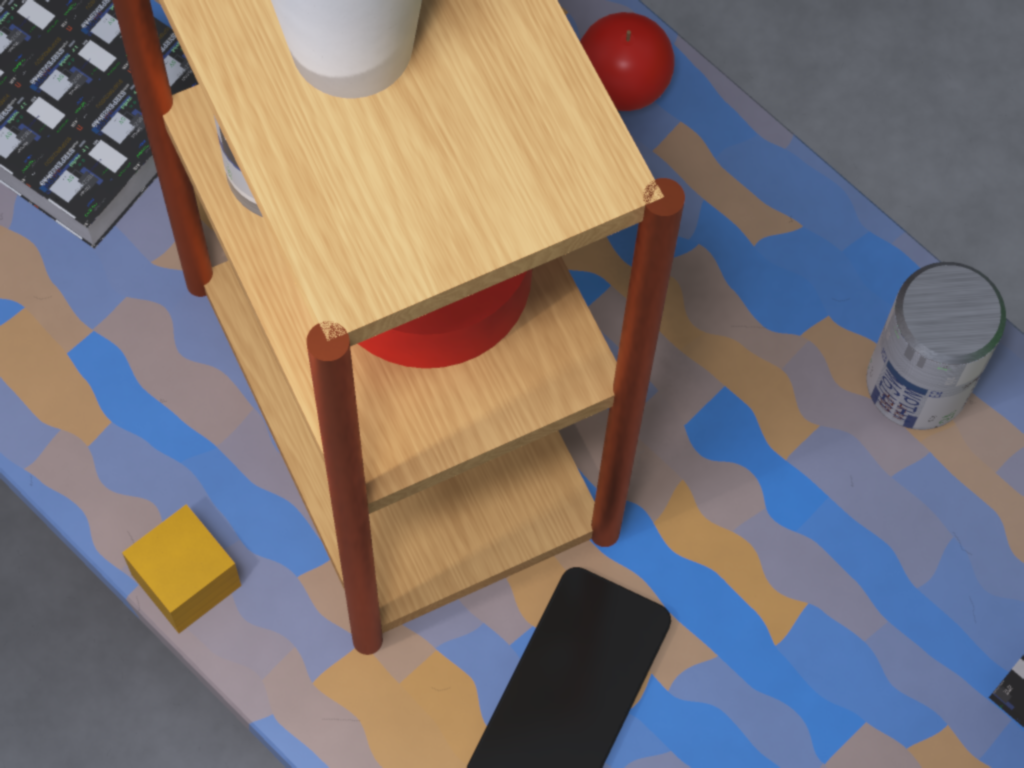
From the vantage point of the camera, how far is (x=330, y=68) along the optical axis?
109.6 centimetres

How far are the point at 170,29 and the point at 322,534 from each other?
0.356m

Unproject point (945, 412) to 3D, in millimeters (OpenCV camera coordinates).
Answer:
(269, 18, 1574)

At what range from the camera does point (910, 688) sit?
154.4 centimetres

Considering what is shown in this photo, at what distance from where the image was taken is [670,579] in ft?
5.136

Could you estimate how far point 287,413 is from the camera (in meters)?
1.581

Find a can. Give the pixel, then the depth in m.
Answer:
(935, 345), 1.492 m

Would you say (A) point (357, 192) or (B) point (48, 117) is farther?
(B) point (48, 117)

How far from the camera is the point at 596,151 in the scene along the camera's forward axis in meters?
1.122

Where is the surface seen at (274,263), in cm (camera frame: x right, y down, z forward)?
(-12.7, -6.5, 135.8)

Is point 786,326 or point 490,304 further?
point 786,326

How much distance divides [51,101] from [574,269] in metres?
0.354

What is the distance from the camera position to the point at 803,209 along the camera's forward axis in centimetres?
165.6

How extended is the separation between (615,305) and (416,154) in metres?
0.524

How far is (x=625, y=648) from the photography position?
60.66 inches

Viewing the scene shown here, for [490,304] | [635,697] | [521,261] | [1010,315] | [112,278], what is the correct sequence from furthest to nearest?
[1010,315] > [112,278] > [635,697] > [490,304] > [521,261]

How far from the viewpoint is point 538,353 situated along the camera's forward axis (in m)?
1.343

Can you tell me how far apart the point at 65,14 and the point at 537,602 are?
496 millimetres
